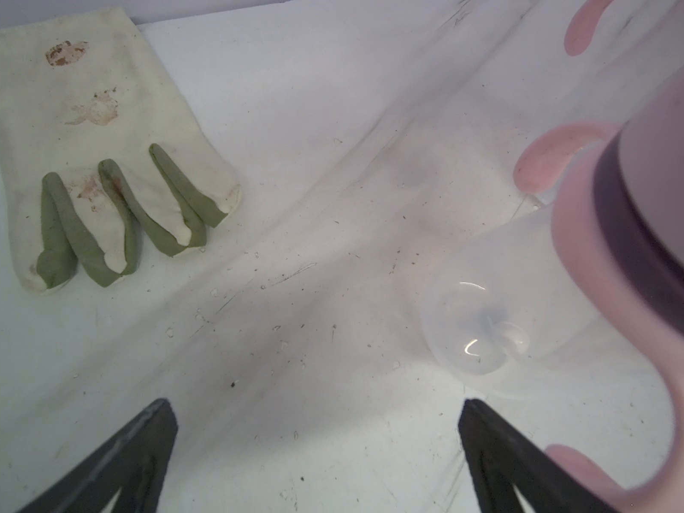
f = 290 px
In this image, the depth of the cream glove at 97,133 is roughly 20 cm.
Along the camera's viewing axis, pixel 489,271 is 21 cm out.
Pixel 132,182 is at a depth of 19 cm.
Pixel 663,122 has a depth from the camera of 7 cm.
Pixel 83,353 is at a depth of 16 cm.
